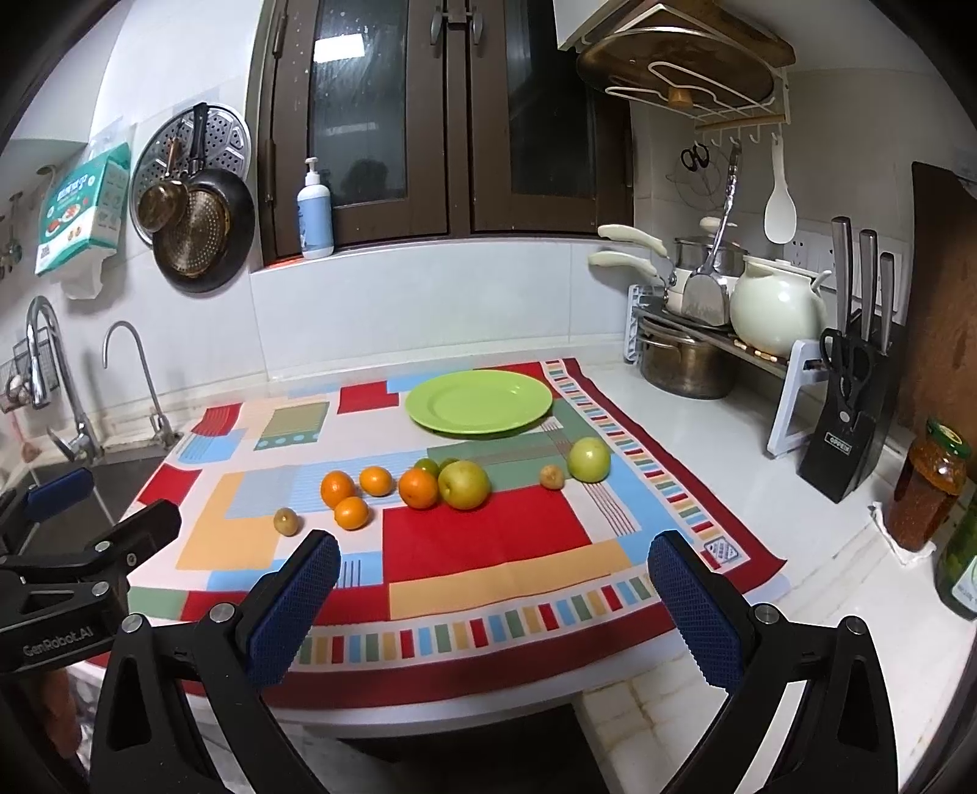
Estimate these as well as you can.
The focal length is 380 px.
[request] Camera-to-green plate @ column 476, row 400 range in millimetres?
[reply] 591
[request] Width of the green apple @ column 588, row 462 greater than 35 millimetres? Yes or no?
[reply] Yes.
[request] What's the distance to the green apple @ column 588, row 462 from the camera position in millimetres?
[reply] 390
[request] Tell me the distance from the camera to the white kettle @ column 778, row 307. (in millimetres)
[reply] 370
